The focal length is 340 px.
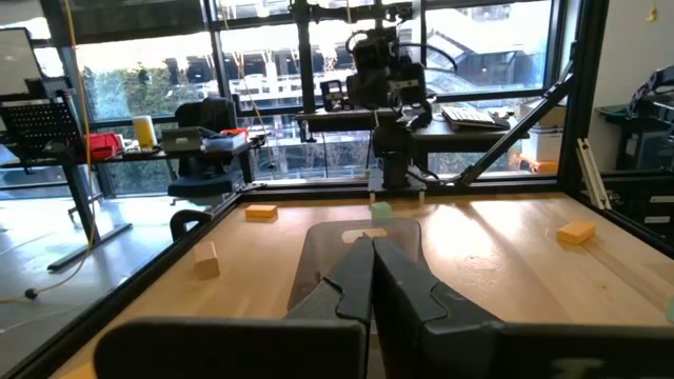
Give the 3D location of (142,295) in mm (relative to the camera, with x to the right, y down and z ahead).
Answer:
(-269, 140, 461)

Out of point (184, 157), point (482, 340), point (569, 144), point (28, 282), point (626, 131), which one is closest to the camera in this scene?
point (482, 340)

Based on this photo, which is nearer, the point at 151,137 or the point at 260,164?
the point at 151,137

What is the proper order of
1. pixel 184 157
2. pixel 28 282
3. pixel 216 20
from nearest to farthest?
1. pixel 184 157
2. pixel 28 282
3. pixel 216 20

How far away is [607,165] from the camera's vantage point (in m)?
2.81

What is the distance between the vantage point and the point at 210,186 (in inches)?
104.10

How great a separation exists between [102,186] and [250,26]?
2.48 meters

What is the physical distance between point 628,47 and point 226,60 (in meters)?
3.25

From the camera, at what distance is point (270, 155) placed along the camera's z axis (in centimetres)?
331.6

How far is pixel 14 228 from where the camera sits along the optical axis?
133.07 inches

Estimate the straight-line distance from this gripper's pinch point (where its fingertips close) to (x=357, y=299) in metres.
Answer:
0.04

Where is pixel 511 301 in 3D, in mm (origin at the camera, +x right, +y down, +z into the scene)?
(200, 127, 396)

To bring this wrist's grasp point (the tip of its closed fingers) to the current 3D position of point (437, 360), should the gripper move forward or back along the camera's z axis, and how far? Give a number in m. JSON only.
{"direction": "back", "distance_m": 0.059}

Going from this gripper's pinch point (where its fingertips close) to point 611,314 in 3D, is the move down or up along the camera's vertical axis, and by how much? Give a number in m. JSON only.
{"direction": "down", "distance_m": 0.112}

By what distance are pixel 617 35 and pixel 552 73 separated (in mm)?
471

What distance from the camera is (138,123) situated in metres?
2.23

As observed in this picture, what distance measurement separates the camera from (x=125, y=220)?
336.2 centimetres

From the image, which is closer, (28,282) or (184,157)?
(184,157)

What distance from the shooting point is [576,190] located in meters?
0.69

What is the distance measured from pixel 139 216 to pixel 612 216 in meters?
3.85

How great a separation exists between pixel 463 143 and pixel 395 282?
1.06m

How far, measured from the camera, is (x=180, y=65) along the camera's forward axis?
3142 millimetres

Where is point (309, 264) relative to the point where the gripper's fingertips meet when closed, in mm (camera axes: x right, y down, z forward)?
(-51, 75, 339)

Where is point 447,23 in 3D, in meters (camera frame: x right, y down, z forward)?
(0.912, -1.444, 2.886)

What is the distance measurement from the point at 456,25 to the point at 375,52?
2.75m

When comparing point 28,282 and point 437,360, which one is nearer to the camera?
point 437,360

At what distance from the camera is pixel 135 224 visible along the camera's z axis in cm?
328.4
